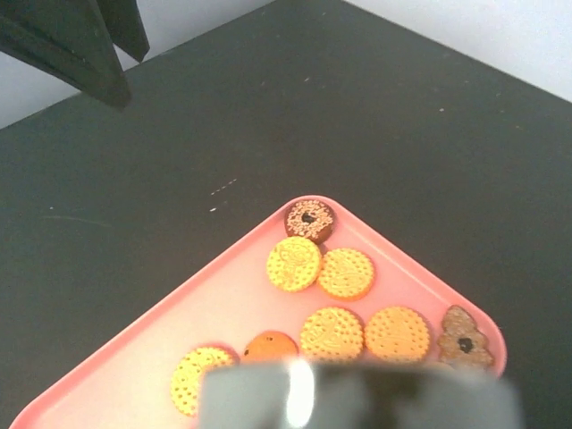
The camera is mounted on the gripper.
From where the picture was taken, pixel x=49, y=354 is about 31 centimeters away.
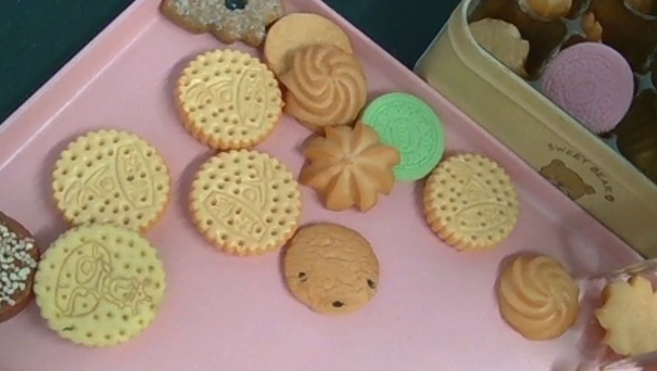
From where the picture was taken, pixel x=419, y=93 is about 32 centimeters away.
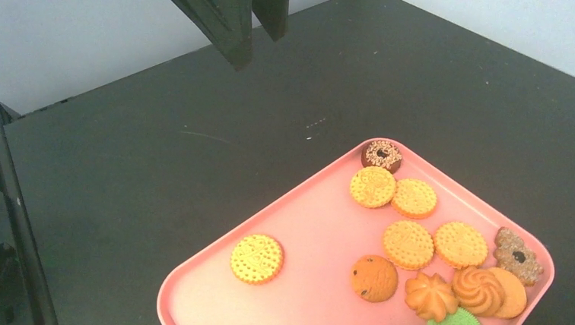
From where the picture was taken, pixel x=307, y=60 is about 54 centimeters away.
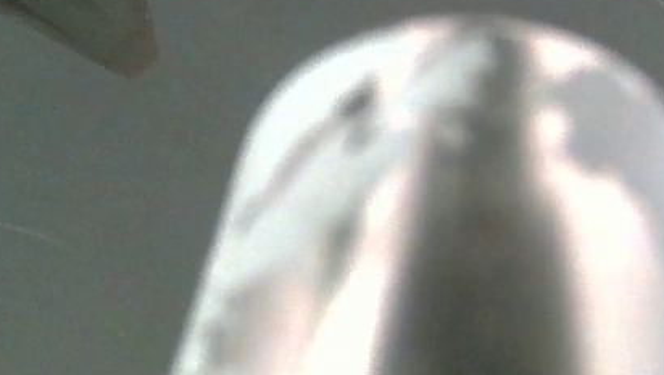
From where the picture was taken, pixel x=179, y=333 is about 33 centimeters away.
